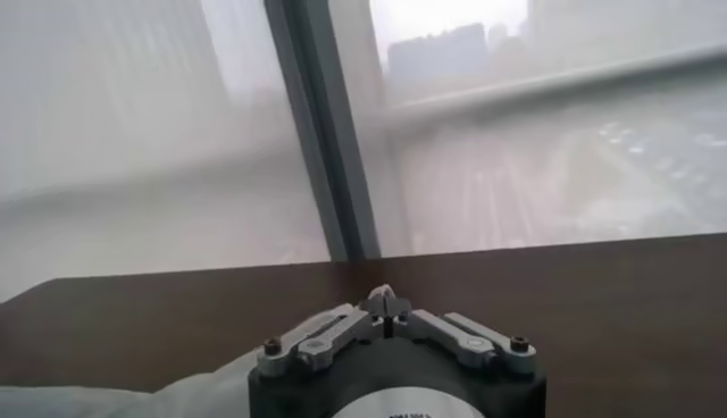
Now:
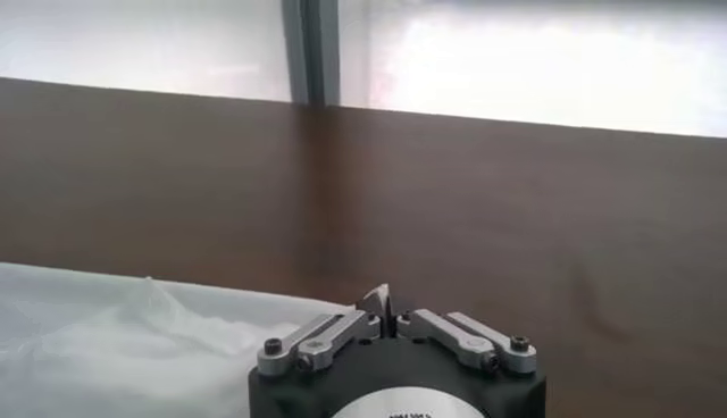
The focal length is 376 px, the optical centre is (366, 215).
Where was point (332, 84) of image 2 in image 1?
[366, 225]
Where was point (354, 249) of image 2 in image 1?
out of view
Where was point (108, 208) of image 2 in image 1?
out of view
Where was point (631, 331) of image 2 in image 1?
out of view
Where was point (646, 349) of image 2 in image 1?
out of view
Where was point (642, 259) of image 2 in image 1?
out of view
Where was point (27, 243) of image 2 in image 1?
out of view
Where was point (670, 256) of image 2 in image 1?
out of view
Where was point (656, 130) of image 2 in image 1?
out of view
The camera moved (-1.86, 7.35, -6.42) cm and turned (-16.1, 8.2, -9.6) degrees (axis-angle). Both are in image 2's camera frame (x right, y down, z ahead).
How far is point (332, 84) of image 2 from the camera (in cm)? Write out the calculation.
Match in image 1: (366, 225)
Lens distortion: small
Without the rotation = (366, 225) rotated by (16.1, -8.2, 9.6) degrees = (318, 112)
Parallax in y = 112 - 84 = 28 px
Pixels from centre = 112 - 215 = -103 px
Depth = (focal length * move down - pixels from centre * move ahead) / parallax = (376 * 7.35 - (-103) * (-6.42)) / 28 = (2763.6 - 661.26) / 28 = 2102.34 / 28 = 75.1 cm
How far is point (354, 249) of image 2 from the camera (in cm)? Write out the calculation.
Match in image 1: out of view, so can't triangulate
Depth by eye: about 29.8 cm
